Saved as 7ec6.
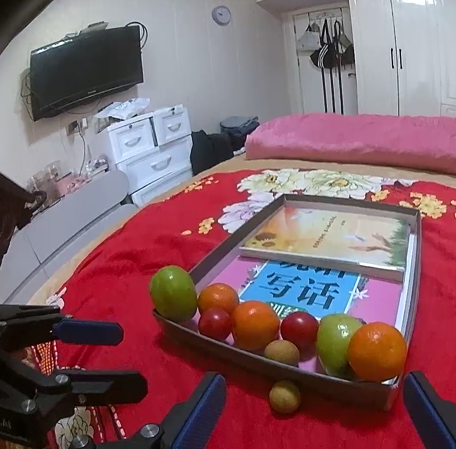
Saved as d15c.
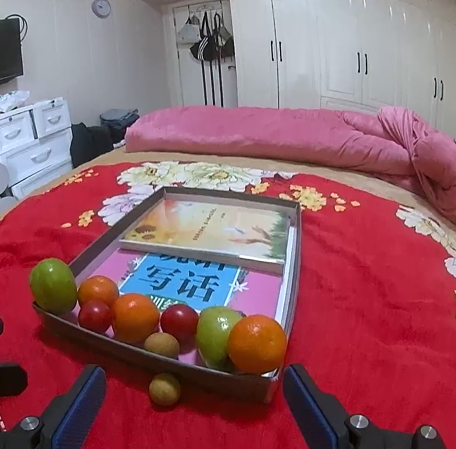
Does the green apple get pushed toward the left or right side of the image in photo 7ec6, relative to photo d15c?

right

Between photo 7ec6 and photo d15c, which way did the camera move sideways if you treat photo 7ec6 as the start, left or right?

right

